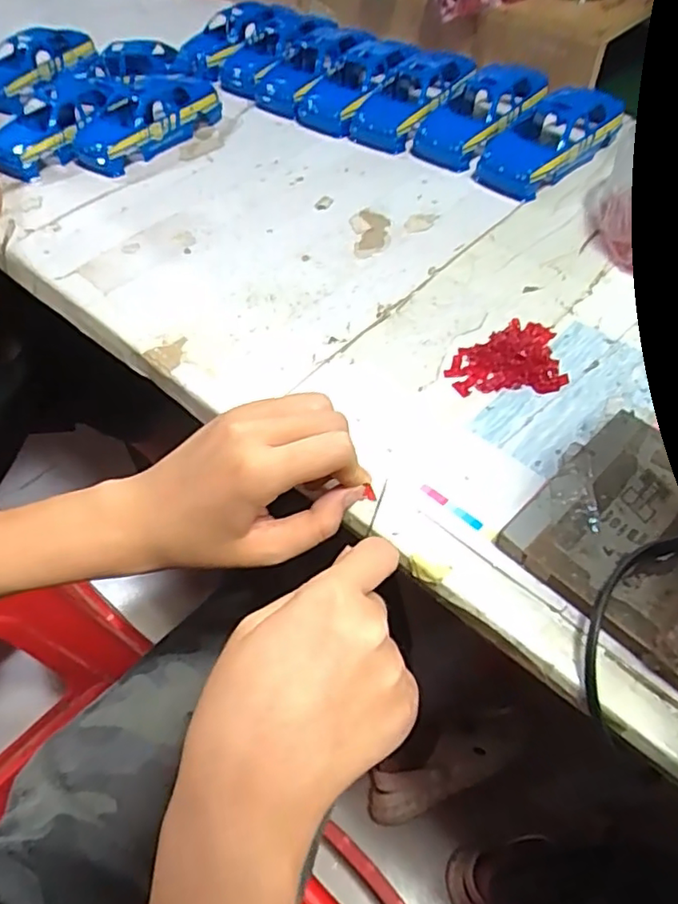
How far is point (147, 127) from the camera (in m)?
0.48
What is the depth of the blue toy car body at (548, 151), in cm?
44.2
